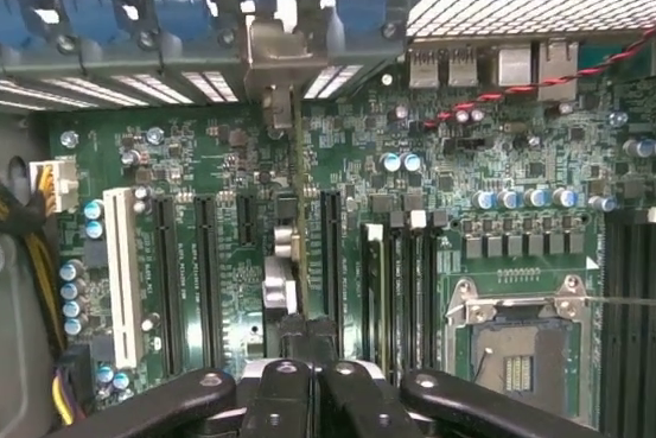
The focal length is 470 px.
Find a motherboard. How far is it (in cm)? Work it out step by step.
Location: (447, 240)
Edge pixels: (60, 233), (603, 247)
Size in the image = sqrt((603 - 60)^2 + (247 - 233)^2) = 543 px
Actual size: about 27.3 cm
Distance = focal length * actual size / size in the image = 470 * 27.3 / 543 = 23.6 cm
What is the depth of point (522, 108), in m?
0.23
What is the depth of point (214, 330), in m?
0.23
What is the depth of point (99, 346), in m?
0.23
